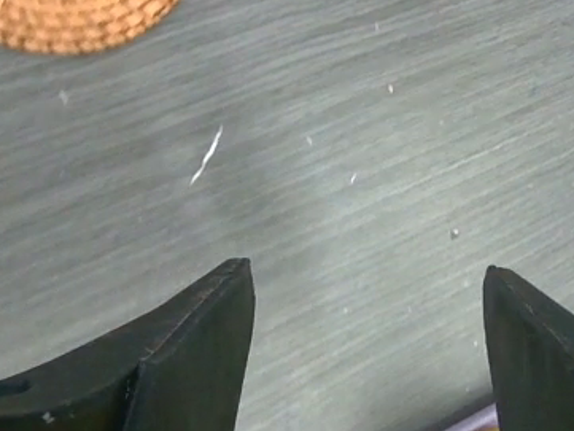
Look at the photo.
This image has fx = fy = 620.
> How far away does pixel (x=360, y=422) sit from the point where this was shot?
272mm
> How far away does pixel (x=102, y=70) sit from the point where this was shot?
245mm
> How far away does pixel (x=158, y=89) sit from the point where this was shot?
250mm
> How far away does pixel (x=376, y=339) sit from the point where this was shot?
272mm
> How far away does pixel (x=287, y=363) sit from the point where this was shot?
265mm
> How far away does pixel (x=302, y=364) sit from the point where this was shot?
266mm
